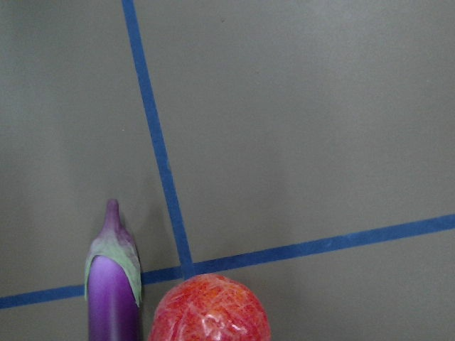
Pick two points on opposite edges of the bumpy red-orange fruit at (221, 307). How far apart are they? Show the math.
Actual size ≈ 6.5 cm
Endpoints: (158, 307), (262, 307)
Apparent size = 262 − 158 = 104 px
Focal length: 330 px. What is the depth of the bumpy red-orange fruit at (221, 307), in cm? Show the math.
Distance = focal length × actual size / apparent size = 330 × 6.5 / 104 = 20.6 cm
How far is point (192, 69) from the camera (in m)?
0.264
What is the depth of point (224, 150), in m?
0.257
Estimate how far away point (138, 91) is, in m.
0.271
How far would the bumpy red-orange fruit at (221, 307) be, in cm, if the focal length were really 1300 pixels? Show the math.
Distance = focal length × actual size / apparent size = 1300 × 6.5 / 104 = 81.2 cm
